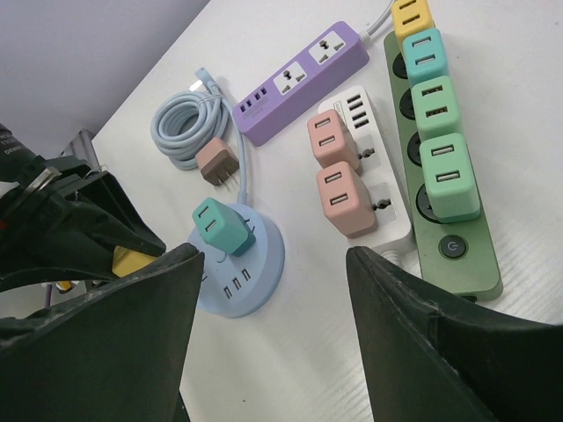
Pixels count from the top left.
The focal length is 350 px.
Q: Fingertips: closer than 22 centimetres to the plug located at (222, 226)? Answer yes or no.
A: yes
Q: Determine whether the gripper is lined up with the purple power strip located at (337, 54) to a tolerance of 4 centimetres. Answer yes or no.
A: no
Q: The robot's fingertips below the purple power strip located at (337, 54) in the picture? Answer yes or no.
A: Yes.
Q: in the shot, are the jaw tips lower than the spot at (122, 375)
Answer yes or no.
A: No.
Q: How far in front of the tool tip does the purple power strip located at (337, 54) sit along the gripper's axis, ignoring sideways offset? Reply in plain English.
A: 26.1 centimetres more.
